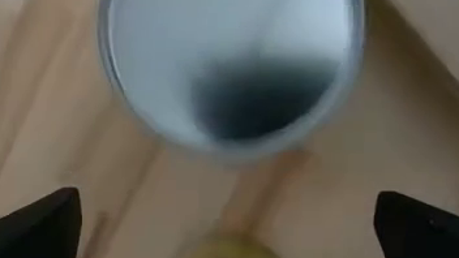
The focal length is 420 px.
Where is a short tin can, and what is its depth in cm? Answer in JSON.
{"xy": [231, 26], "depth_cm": 10.6}
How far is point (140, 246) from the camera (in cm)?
21.4
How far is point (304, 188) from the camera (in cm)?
20.3
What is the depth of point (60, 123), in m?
0.21
